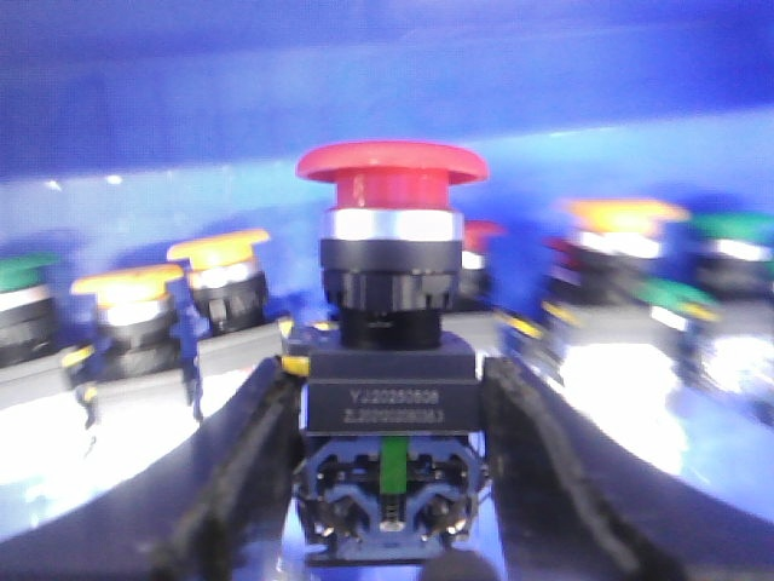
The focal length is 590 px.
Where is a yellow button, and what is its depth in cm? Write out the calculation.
Location: (208, 253)
Endpoints: (216, 236), (222, 266)
Apparent size = √((222 − 216)² + (266 − 236)²) = 31 px
Physical size ≈ 1.2 cm
Depth = focal length × physical size ÷ apparent size = 590 × 1.2 ÷ 31 = 22.8 cm
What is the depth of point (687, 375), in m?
0.263
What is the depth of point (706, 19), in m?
0.289
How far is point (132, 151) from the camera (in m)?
0.255
